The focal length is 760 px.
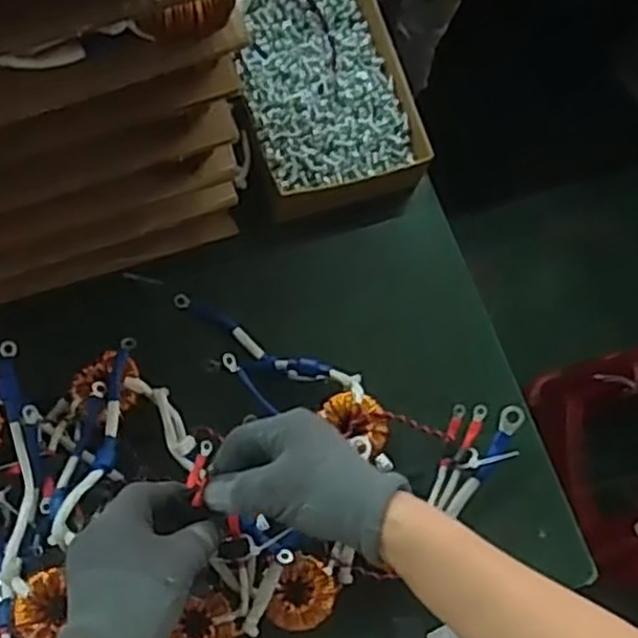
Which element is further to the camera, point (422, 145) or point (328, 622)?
point (422, 145)

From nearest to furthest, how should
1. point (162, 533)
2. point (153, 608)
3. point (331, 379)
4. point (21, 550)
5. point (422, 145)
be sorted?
1. point (153, 608)
2. point (162, 533)
3. point (21, 550)
4. point (331, 379)
5. point (422, 145)

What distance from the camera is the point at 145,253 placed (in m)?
0.634

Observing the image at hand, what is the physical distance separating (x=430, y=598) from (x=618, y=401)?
0.822m

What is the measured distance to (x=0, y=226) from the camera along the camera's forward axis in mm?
528

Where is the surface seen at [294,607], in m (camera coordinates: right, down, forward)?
(-0.018, 0.212, 0.543)

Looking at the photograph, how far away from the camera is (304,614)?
1.782 ft

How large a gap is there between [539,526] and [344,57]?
0.430m

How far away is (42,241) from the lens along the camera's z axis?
55.2 centimetres

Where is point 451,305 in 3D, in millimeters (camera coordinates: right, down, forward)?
(113, -10, 683)

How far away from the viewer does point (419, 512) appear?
1.408 feet

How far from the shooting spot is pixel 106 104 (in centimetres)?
47.9

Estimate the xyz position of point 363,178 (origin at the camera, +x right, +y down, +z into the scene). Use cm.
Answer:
(3.5, -11.6, 66.3)

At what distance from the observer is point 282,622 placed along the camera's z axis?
0.539 metres

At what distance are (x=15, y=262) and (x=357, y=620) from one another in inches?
14.48

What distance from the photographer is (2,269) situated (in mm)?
555

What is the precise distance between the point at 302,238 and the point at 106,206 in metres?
0.186

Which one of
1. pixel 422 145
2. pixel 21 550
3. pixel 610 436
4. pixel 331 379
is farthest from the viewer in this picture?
pixel 610 436

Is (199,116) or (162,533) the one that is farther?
(199,116)

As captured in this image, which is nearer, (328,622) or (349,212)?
(328,622)

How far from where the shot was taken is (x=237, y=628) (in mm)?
530

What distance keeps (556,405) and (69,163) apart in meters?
0.996

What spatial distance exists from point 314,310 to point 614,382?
2.104ft
